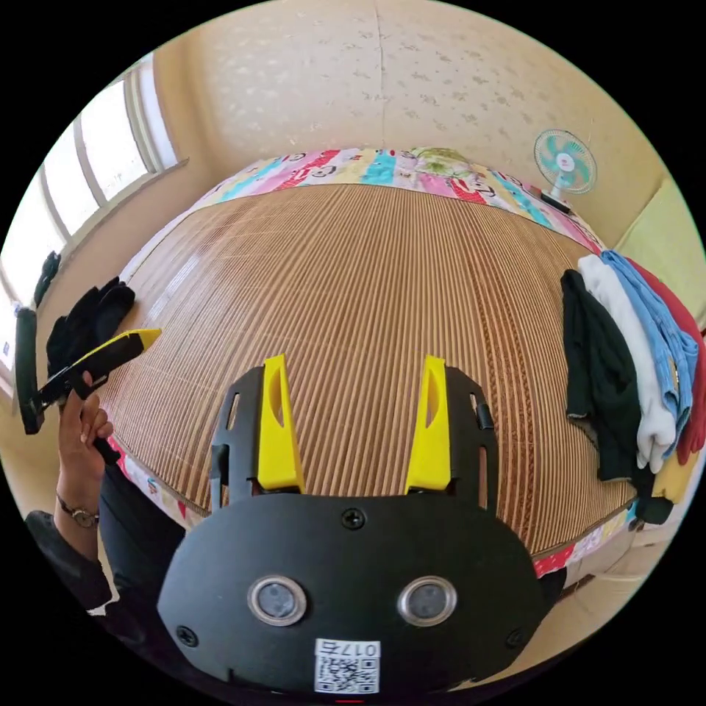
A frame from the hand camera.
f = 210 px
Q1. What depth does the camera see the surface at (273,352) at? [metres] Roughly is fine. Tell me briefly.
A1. I'd say 0.27 meters.

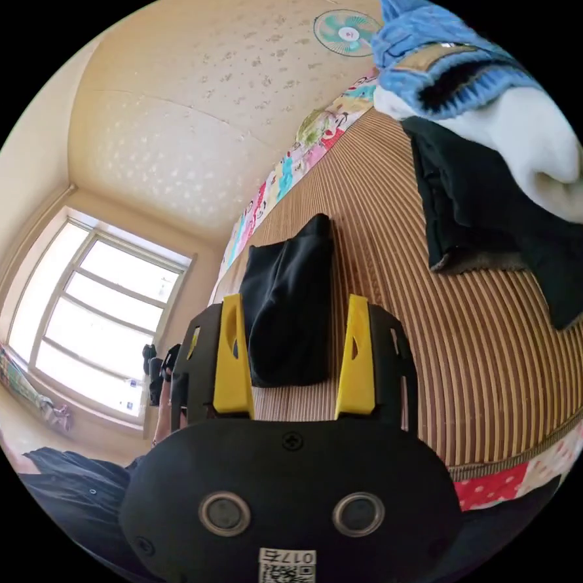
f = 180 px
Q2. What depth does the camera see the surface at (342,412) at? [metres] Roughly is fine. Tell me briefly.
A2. I'd say 0.06 meters.

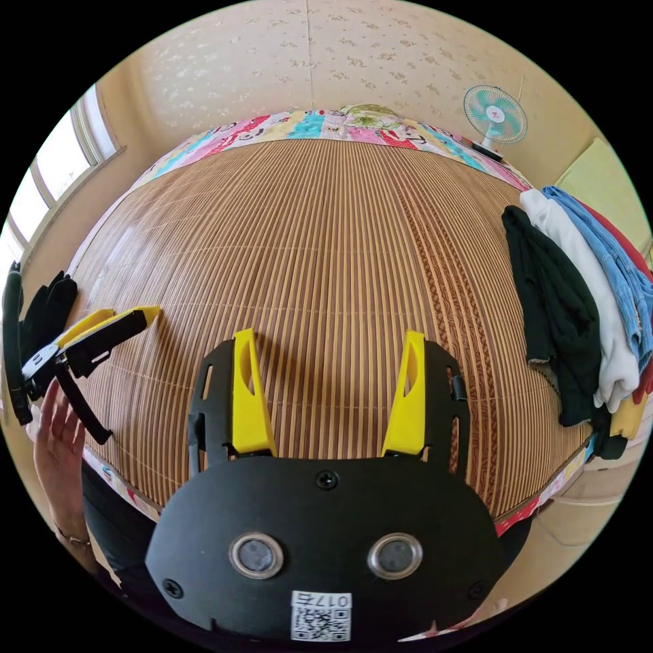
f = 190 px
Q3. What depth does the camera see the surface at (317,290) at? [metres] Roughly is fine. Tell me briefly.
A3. I'd say 0.19 meters.

